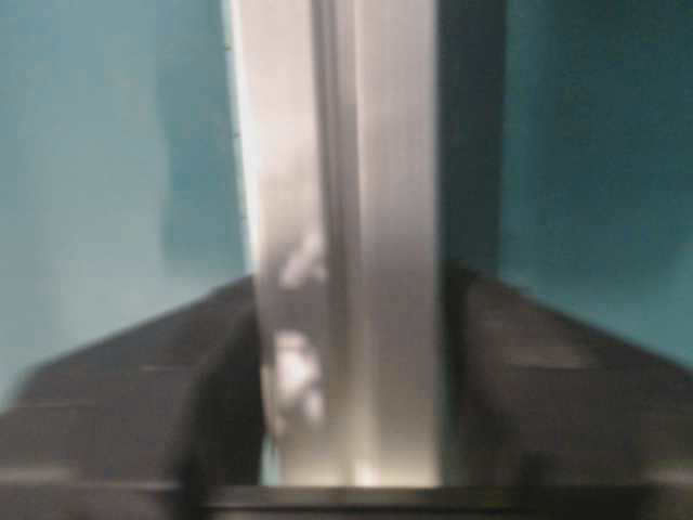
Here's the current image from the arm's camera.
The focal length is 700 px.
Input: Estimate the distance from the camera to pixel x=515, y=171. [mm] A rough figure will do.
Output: 161 millimeters.
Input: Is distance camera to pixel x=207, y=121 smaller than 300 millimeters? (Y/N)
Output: Y.
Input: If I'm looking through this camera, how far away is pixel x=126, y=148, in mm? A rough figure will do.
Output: 158 millimeters.
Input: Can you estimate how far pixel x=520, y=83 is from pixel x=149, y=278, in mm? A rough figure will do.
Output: 97 millimeters.
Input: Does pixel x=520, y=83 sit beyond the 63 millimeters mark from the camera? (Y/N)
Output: Y.
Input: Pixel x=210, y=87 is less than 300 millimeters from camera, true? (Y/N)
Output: Y.
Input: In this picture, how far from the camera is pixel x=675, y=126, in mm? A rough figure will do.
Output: 158 millimeters.
